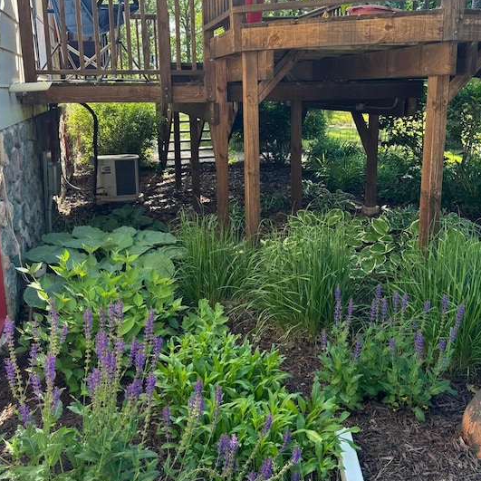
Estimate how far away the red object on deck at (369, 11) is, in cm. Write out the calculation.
Endpoints: (345, 11), (392, 8)
Real span ≈ 33.4 cm
Span in the image = √((392 − 345)² + (11 − 8)²) = 47 px
Focal length ≈ 540 px
Distance = focal length × real span ÷ span in the image = 540 × 33.4 ÷ 47 = 383.7 cm
